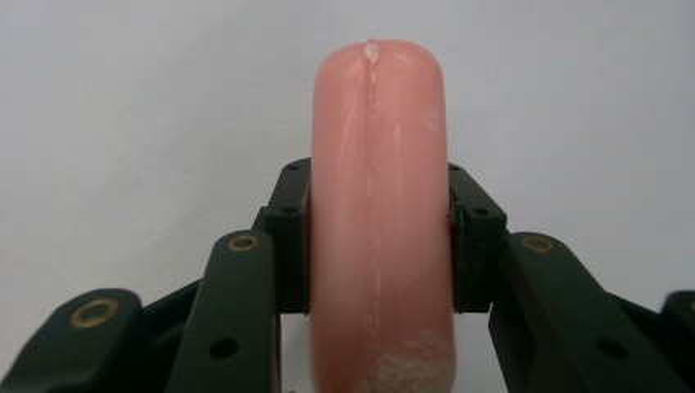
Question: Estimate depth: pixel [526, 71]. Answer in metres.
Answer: 0.152 metres

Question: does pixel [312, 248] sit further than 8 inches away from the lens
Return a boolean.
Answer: false

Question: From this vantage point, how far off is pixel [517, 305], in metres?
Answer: 0.071 metres

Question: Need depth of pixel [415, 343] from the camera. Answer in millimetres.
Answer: 74 millimetres

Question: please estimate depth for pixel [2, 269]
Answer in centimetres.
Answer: 13.3 centimetres

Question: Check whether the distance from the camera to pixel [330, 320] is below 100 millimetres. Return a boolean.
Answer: true

